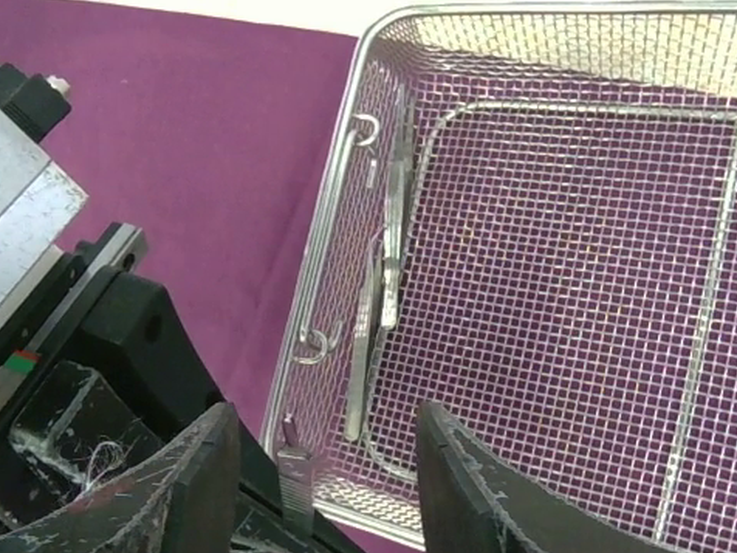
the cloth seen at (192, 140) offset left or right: 10.0 cm to the left
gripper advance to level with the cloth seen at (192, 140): 31.1 cm
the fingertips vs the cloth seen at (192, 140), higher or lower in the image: lower
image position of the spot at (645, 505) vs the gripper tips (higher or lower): lower
